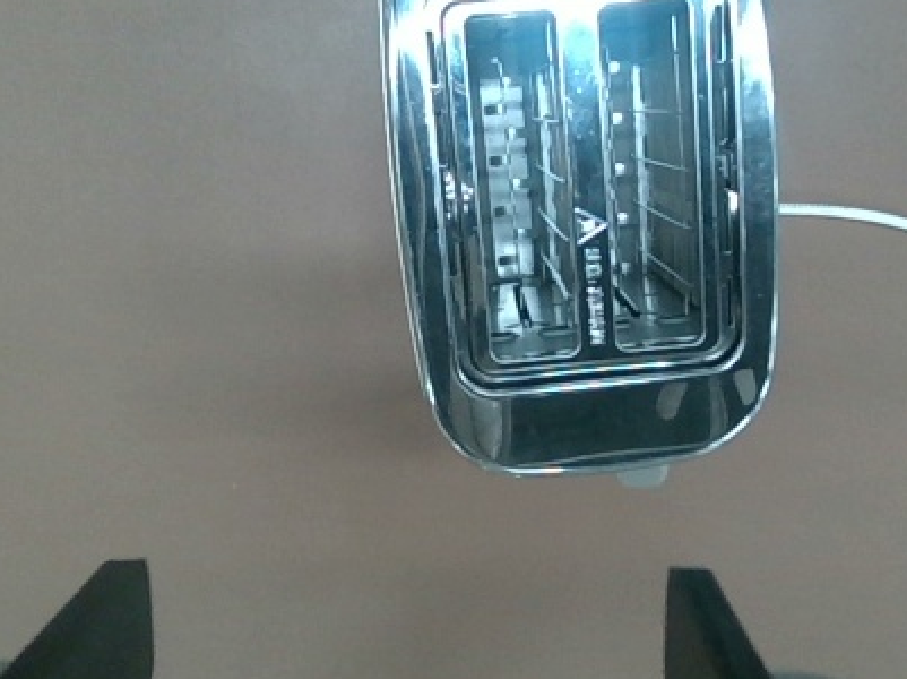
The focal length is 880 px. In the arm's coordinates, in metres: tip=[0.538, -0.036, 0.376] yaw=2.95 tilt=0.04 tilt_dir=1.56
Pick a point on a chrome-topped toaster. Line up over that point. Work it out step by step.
Chrome-topped toaster: at (582, 155)
Spot straight below the gripper: (439, 340)
Offset right in the picture ≈ 0.058 m
Offset up in the picture ≈ 0.075 m
Picture right, in the arm's axes = (cos(yaw), sin(yaw)) = (cos(2.95), sin(2.95)) = (-0.982, 0.190)
Picture up, in the arm's axes = (-sin(yaw), cos(yaw)) = (-0.190, -0.982)
Move = offset right × picture right + offset up × picture up = 0.058 × (-0.982, 0.190) + 0.075 × (-0.190, -0.982) = (-0.071, -0.063) m
New position = tip + move = (0.538, -0.036) + (-0.071, -0.063) = (0.467, -0.099) m
Length of the move = √((-0.071)² + (-0.063)²) = 0.095 m
Lined up before moving (within 0.02 m)? 0.095 ≥ 0.02, so no
